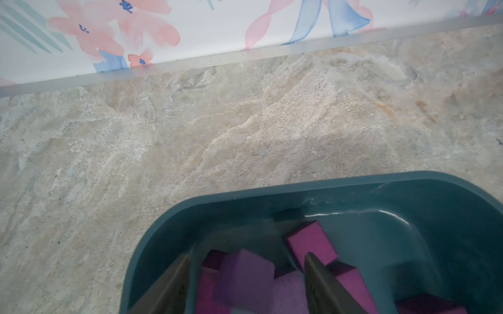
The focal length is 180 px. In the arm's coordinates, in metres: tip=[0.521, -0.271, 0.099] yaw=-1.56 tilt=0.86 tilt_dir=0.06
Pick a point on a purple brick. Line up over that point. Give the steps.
Purple brick: pixel (308, 239)
Where the gripper would land: (253, 249)
Gap right in the picture ≈ 0.044 m
Gap up in the picture ≈ 0.009 m
Picture right, in the arm's axes = (cos(yaw), sin(yaw)) = (cos(-1.56), sin(-1.56)) = (0.011, -1.000)
Picture up, in the arm's axes = (-sin(yaw), cos(yaw)) = (1.000, 0.011)
Move = gap right × picture right + gap up × picture up = 0.044 × (0.011, -1.000) + 0.009 × (1.000, 0.011) = (0.009, -0.044) m
Goal = tip + move = (0.521, -0.271) + (0.009, -0.044) = (0.530, -0.315) m
Length of the move = √(0.009² + (-0.044)²) = 0.045 m
Already lined up (within 0.02 m)? 0.045 ≥ 0.02, so no
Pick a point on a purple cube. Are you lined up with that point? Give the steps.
Purple cube: pixel (425, 303)
Where the gripper would land: (253, 249)
Gap right in the picture ≈ 0.131 m
Gap up in the picture ≈ -0.033 m
Picture right, in the arm's axes = (cos(yaw), sin(yaw)) = (cos(-1.56), sin(-1.56)) = (0.011, -1.000)
Picture up, in the arm's axes = (-sin(yaw), cos(yaw)) = (1.000, 0.011)
Move = gap right × picture right + gap up × picture up = 0.131 × (0.011, -1.000) + (-0.033) × (1.000, 0.011) = (-0.032, -0.131) m
Goal = tip + move = (0.521, -0.271) + (-0.032, -0.131) = (0.489, -0.402) m
Length of the move = √((-0.032)² + (-0.131)²) = 0.135 m
Lined up (within 0.02 m)? 0.135 ≥ 0.02, so no
